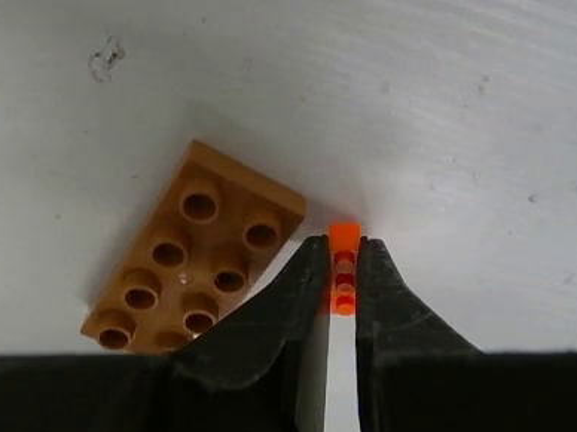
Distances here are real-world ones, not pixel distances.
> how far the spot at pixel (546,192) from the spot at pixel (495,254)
2.3 cm
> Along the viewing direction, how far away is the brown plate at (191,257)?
14.9 cm
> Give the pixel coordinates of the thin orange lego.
(344,244)
